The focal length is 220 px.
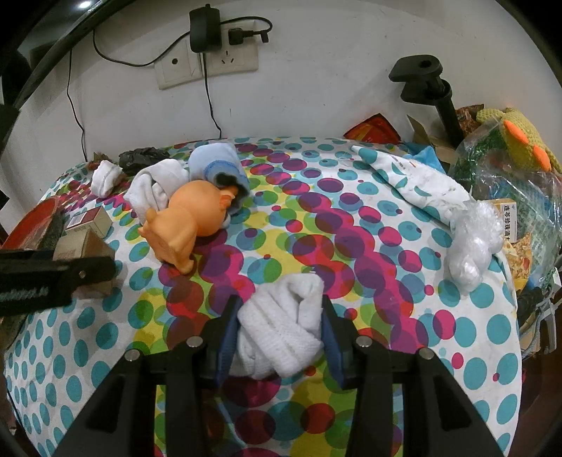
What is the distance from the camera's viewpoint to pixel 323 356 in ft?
0.36

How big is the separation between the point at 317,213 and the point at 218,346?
0.481 ft

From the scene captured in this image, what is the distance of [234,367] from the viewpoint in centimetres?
9.2

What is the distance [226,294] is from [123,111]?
1.353 ft

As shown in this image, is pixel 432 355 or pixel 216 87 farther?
pixel 216 87

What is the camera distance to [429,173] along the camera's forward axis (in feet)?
0.62

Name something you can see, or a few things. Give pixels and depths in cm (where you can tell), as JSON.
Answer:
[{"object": "white rolled sock", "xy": [281, 330], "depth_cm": 9.2}, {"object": "clear plastic bag", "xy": [509, 190]}]

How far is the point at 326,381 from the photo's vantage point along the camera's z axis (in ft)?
0.33

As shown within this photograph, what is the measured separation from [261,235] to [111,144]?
1.424 feet

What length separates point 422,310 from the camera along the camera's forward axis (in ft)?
0.39

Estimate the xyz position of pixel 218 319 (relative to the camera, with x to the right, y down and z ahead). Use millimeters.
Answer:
(-27, 35, 92)

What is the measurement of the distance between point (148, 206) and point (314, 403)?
197mm

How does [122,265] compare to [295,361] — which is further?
[122,265]

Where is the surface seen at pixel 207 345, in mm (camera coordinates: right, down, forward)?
(-27, 39, 74)

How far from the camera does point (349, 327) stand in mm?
84

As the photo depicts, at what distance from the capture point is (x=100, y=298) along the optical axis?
0.14 m

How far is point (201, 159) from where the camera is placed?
187 mm

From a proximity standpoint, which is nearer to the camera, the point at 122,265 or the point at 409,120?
the point at 122,265
